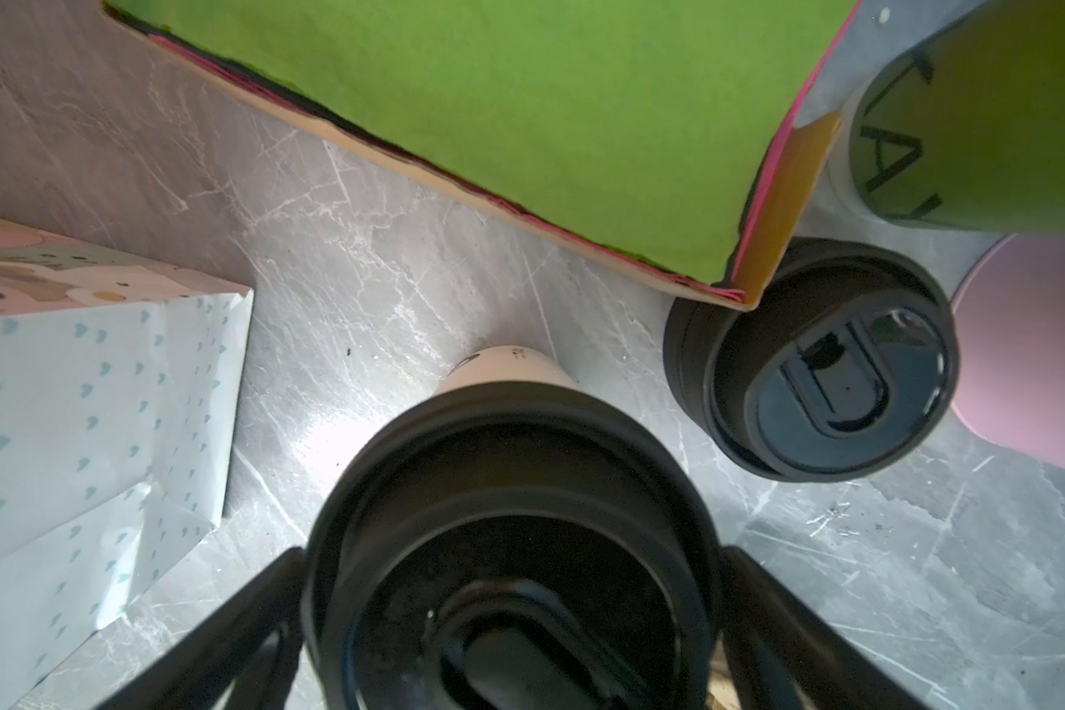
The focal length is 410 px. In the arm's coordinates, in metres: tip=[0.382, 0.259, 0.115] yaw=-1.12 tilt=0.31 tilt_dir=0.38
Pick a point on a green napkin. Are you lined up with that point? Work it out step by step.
Green napkin: pixel (600, 98)
Going straight down, the gripper lands at: (510, 414)
Gap right in the image ~ 0.028 m
Gap up in the image ~ 0.116 m
Image right, in the arm's axes = (cos(yaw), sin(yaw)) = (cos(-1.12), sin(-1.12)) = (0.436, -0.900)
Image up, in the arm's axes = (-sin(yaw), cos(yaw)) = (0.900, 0.436)
Move = gap right * image right + gap up * image up = 0.028 * (0.436, -0.900) + 0.116 * (0.900, 0.436) = (0.117, 0.025) m
Goal = tip + move = (0.382, 0.259) + (0.117, 0.025) = (0.499, 0.284) m
Length of the move = sqrt(0.117**2 + 0.025**2) = 0.120 m
Lined up (within 0.02 m)? 0.120 >= 0.02, so no
